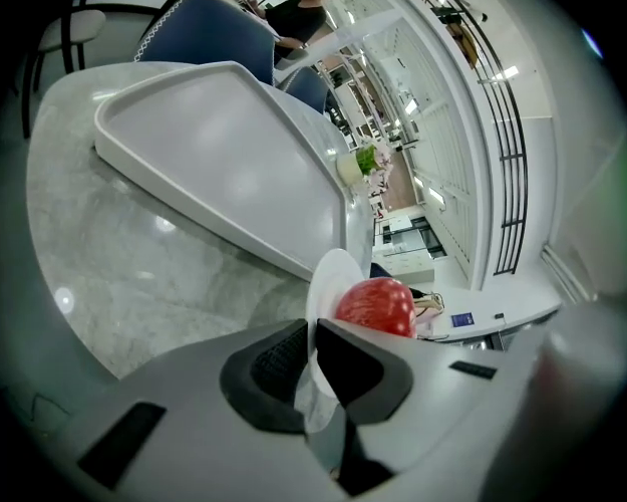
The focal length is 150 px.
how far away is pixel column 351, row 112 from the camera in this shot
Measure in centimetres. Looks like 149.9 centimetres.
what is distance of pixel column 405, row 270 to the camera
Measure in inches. It's roughly 108.5 inches from the lens.
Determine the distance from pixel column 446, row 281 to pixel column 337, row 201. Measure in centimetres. It comes to 326.1 centimetres.
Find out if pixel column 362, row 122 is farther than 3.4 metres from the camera No
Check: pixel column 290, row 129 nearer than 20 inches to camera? Yes
